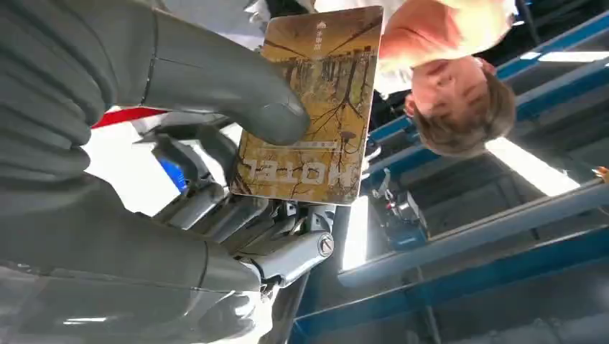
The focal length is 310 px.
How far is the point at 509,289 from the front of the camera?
6.426 ft

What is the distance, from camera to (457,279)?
6.669ft

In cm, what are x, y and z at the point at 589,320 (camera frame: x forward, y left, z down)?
(160.7, -148.2, 76.4)

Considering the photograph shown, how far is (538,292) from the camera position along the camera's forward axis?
1.838 metres

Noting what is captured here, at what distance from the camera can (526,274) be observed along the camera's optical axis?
190.8 cm

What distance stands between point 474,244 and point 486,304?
16.58 inches

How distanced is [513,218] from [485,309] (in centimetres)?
64.7

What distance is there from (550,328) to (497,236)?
63.9 cm

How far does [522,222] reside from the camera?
2108 millimetres

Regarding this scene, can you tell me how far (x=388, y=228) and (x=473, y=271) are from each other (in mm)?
594

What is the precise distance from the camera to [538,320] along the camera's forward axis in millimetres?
1732

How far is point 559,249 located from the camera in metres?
1.798

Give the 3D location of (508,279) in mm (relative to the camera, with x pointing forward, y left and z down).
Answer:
(1949, -1290, 665)

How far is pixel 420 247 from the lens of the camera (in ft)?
7.478

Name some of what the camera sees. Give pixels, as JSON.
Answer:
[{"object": "card", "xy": [312, 107]}]
